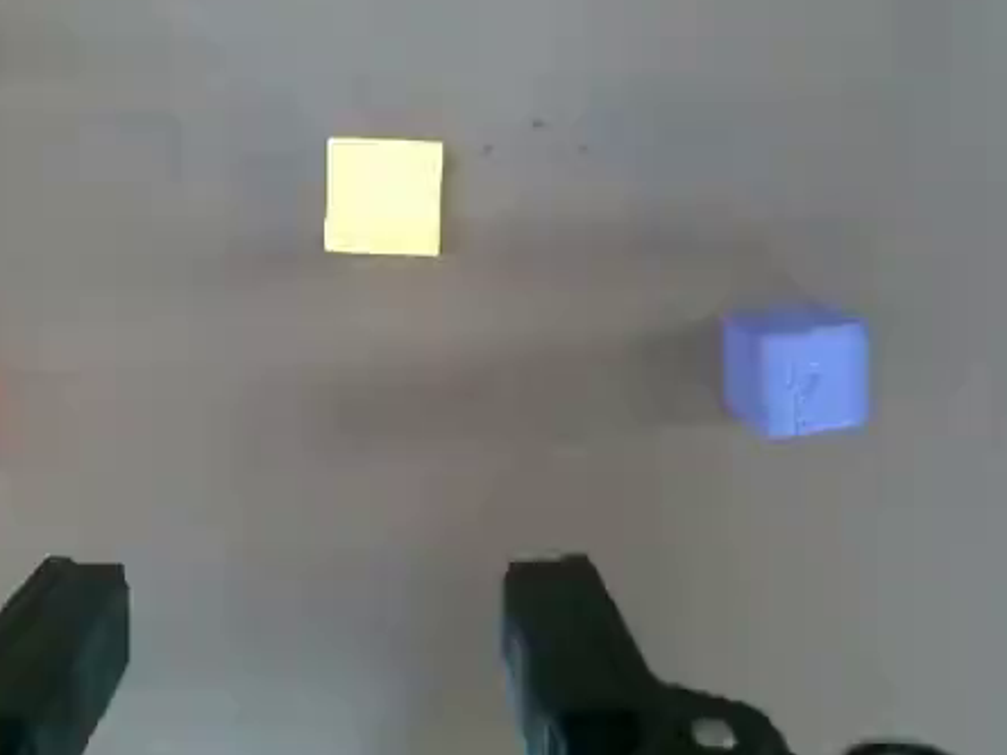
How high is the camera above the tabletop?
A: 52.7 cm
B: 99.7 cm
A
